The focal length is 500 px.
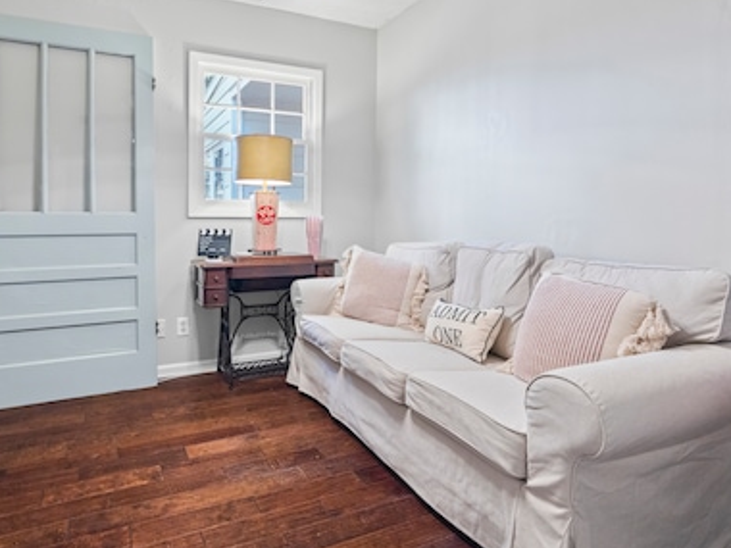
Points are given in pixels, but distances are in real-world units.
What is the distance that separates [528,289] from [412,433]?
0.82 metres

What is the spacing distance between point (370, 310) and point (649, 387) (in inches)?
61.5

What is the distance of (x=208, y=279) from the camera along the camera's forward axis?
299 cm

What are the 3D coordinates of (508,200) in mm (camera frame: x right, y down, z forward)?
(775, -407, 2697)

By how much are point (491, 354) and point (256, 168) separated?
5.80 ft

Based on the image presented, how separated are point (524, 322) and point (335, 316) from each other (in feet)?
4.08

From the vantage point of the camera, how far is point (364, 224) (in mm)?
3918

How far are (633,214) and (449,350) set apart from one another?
966 mm

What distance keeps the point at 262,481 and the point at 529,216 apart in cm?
177

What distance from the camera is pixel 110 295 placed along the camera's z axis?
2.98m

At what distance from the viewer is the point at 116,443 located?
2355mm

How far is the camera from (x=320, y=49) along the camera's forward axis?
3567 millimetres

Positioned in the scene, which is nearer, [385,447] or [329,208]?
[385,447]

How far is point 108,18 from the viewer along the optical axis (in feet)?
9.51

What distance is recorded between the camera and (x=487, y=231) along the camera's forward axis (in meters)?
2.85

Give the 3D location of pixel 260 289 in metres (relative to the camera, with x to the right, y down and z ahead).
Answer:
(-0.71, 0.09, 3.38)

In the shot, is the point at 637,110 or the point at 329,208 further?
the point at 329,208

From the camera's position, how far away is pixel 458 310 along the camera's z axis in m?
2.29

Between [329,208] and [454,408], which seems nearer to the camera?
[454,408]

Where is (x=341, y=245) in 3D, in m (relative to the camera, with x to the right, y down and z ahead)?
(-0.19, -0.24, 3.84)

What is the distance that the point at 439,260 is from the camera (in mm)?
2738

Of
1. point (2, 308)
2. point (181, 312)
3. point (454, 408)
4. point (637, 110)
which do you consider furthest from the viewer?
point (181, 312)

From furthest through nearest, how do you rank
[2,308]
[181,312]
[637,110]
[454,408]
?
[181,312]
[2,308]
[637,110]
[454,408]
